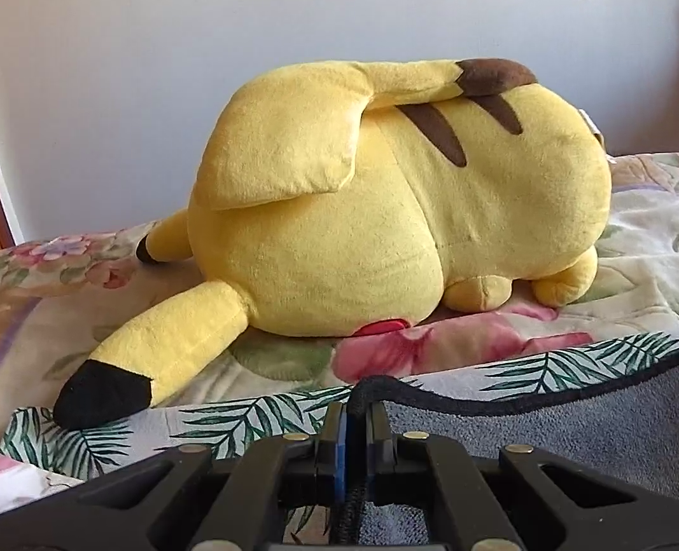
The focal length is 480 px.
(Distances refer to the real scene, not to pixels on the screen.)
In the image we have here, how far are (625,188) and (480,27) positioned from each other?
845 mm

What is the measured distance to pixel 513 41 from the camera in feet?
3.980

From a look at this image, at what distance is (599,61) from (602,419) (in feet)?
4.770

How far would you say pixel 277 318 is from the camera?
1.171 ft

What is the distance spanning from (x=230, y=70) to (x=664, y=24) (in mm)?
1415

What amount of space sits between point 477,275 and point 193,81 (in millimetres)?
1167

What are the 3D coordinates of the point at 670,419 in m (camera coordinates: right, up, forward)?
(0.163, -0.069, 0.184)

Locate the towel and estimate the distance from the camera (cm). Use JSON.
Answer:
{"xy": [642, 436], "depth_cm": 18.2}

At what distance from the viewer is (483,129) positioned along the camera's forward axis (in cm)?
36.6

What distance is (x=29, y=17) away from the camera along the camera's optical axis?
1.089 meters

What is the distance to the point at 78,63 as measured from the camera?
1.187 metres

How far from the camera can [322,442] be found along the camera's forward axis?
104 millimetres

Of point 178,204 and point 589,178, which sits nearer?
point 589,178

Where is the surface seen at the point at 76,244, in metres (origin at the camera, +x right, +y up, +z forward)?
(-0.397, 0.052, 0.634)

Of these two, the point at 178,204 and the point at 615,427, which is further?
the point at 178,204

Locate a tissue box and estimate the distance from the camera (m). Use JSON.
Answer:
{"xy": [6, 494], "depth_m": 0.143}

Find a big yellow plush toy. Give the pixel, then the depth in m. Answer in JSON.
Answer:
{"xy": [394, 208], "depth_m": 0.357}

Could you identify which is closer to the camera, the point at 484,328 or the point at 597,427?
the point at 597,427

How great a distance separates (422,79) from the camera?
0.360 metres

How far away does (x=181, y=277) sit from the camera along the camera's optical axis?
1.668ft
